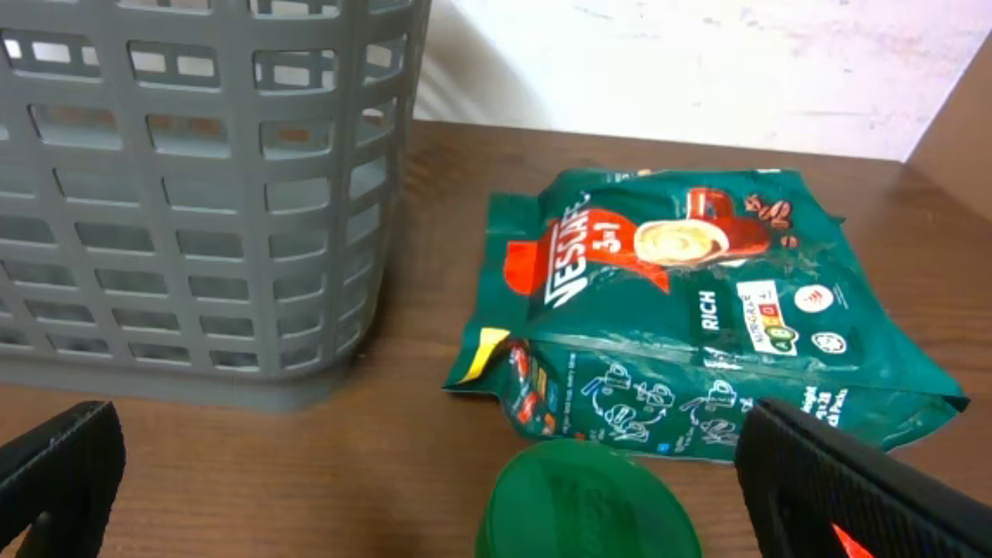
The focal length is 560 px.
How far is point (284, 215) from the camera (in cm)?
20.7
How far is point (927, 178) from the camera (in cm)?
60.1
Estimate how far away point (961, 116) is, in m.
0.577
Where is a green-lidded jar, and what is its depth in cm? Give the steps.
Location: (581, 505)
Edges: (491, 498), (674, 498)
Size in pixels = 674 - 491 = 183 px
Real size ~ 6.0 cm
Distance = focal length * real size / size in pixels = 560 * 6.0 / 183 = 18.4 cm
